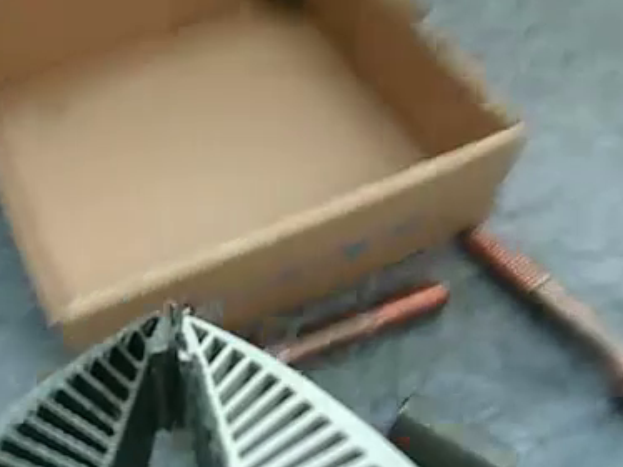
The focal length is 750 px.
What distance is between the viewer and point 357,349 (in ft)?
0.836

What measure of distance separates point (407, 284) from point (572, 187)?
0.256 ft

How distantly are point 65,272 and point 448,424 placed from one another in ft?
0.451

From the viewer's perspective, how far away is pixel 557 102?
1.052 feet

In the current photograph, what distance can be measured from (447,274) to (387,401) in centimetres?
5.3

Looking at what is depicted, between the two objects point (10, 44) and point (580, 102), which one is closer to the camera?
point (10, 44)

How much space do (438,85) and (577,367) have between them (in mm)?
105

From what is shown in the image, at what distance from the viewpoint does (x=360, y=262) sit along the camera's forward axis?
25.3 cm

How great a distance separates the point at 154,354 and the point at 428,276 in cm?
16.9

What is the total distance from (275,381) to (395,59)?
0.204 meters

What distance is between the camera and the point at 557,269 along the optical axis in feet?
0.908

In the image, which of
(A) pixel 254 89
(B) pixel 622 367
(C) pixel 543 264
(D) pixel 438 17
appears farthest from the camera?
(D) pixel 438 17

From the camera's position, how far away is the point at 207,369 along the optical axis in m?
0.113

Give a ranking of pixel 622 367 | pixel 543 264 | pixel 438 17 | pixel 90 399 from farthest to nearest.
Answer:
pixel 438 17
pixel 543 264
pixel 622 367
pixel 90 399

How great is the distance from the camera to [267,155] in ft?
0.972

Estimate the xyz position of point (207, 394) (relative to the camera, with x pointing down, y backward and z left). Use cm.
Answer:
(2.3, -10.8, 1.5)

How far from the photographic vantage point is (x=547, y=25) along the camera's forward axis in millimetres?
347

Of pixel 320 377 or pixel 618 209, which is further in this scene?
pixel 618 209

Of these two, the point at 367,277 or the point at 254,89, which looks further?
the point at 254,89

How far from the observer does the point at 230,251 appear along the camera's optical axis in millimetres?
207

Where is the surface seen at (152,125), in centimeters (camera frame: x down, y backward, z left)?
(-4.4, -30.0, 6.5)

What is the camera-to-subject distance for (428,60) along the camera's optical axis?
0.272m

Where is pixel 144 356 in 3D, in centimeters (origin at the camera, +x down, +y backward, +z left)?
(2.0, -12.0, 2.7)
